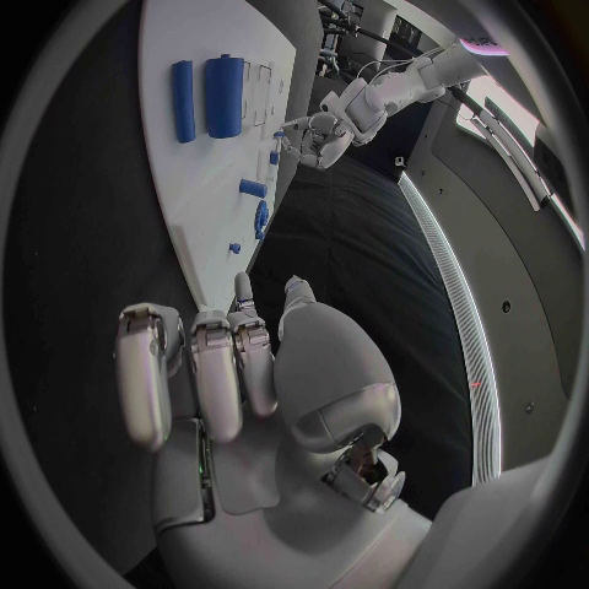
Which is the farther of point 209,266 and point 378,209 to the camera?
point 378,209

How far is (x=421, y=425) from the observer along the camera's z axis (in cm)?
71.7

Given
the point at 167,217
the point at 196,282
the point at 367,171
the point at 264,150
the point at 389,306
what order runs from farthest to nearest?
the point at 367,171, the point at 389,306, the point at 264,150, the point at 196,282, the point at 167,217

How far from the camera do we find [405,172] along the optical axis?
2.32m

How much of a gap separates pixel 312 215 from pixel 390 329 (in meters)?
0.93

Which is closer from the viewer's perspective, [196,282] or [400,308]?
[196,282]

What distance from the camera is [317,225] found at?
4.149 ft

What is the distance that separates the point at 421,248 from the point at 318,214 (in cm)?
130.0

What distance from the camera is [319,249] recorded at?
1.14 m

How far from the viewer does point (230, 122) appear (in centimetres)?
10.8

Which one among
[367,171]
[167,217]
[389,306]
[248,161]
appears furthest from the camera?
[367,171]

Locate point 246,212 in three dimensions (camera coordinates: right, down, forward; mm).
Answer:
(-75, -110, 262)

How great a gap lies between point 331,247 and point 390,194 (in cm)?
174.1

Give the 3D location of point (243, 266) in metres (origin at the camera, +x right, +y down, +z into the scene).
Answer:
(-0.102, -0.047, 0.352)

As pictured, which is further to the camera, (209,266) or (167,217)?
(209,266)

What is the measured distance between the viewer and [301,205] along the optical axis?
4.432 feet

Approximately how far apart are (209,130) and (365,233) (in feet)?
4.87

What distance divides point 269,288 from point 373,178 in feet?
7.79

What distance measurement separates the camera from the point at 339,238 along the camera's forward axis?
1.24m

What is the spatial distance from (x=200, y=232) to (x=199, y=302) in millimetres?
77

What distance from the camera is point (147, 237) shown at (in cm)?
9.7

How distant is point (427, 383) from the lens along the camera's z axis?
2.746 ft

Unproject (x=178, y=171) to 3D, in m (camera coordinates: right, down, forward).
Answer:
(-0.090, -0.079, 0.101)
